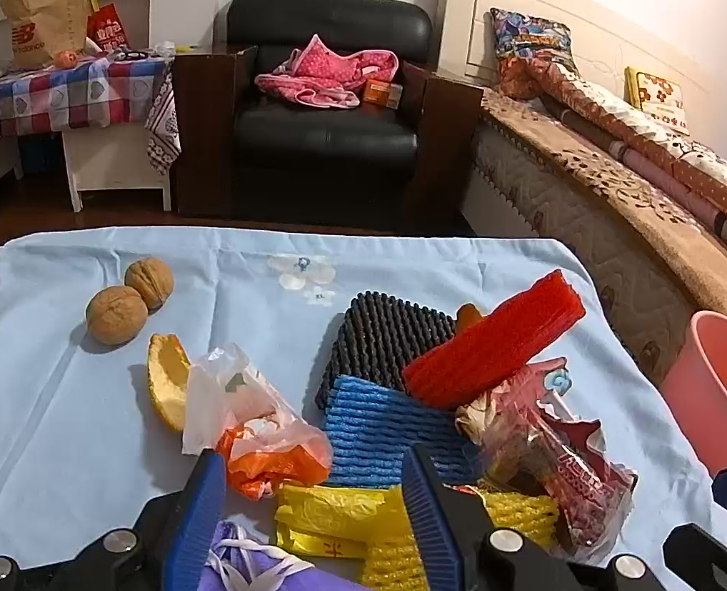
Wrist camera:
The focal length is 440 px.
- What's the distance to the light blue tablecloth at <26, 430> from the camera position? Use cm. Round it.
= 17
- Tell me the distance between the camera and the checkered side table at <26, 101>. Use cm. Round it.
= 98
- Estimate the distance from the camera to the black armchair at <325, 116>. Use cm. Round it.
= 124
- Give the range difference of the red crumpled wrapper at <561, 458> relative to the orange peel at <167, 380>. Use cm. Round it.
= -5
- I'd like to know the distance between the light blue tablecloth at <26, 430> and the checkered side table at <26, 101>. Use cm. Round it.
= 137
